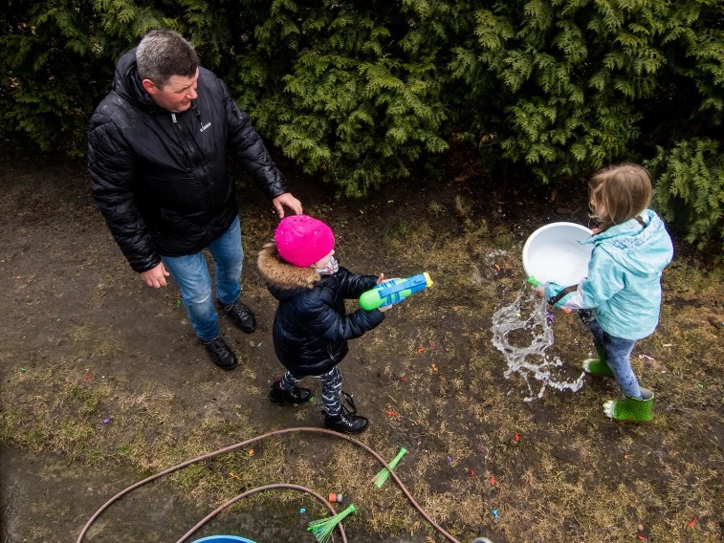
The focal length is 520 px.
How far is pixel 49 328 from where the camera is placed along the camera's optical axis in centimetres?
377

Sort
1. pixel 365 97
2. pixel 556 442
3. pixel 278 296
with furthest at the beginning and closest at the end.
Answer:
pixel 365 97
pixel 556 442
pixel 278 296

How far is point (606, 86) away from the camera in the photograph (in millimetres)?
3872

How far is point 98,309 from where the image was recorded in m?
3.91

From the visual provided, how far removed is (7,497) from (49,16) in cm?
331

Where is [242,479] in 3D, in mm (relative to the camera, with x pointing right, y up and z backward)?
(-692, -1205, -3040)

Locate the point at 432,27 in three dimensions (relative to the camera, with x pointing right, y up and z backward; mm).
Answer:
(517, 1784, -3826)

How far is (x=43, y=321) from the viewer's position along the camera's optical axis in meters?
3.81

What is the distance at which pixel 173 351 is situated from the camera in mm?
3672

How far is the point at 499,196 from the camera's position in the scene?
467cm

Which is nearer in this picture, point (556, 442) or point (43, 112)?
point (556, 442)

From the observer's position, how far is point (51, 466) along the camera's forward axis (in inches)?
122

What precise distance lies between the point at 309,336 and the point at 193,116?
1.20m

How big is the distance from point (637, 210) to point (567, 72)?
68.3 inches

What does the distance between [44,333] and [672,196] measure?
4.78 m

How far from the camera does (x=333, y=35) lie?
3.86 metres

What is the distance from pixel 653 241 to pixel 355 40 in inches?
100

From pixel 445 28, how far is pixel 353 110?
0.89m

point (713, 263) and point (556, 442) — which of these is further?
point (713, 263)

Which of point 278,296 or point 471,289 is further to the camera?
point 471,289

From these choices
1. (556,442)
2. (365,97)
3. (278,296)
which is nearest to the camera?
(278,296)

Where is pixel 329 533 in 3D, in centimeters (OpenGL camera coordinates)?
(-17, -140, -279)

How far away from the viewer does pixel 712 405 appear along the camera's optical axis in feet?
11.2
